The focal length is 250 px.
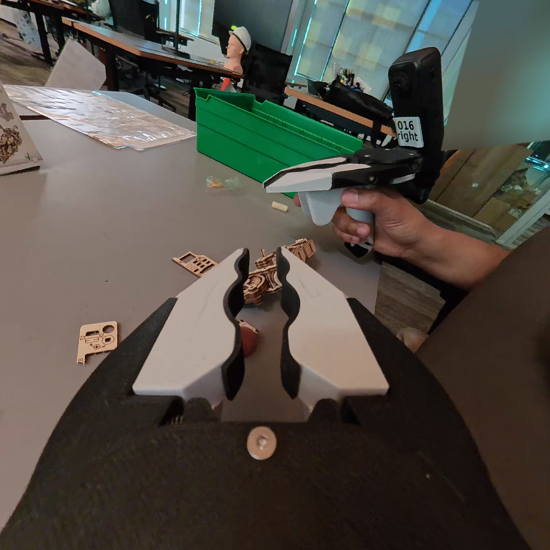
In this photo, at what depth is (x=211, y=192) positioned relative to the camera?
38.0 centimetres

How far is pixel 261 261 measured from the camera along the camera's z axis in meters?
0.25

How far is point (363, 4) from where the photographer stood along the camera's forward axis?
476.5 centimetres

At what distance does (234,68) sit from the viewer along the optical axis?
8.949ft

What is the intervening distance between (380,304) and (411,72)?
144.6 centimetres

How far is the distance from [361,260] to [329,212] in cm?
12.2

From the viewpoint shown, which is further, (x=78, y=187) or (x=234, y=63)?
(x=234, y=63)

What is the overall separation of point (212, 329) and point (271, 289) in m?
0.15

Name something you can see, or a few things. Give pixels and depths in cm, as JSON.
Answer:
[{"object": "grey table", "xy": [97, 231], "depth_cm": 24.6}, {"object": "green bin", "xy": [258, 135], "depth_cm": 41.6}, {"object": "partly built wooden model", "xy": [265, 283], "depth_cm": 22.3}]

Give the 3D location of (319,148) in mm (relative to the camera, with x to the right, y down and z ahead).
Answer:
(69, -195, 386)

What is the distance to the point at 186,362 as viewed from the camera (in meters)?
0.07

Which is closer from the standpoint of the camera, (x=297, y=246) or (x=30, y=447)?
(x=30, y=447)

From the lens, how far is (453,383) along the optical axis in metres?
0.21

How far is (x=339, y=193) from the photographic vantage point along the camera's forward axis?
26.4 cm

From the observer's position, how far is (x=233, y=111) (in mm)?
414

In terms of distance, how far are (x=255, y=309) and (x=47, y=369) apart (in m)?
0.15

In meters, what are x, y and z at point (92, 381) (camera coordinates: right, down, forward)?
(-0.047, 0.027, 0.064)

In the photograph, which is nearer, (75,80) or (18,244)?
(18,244)
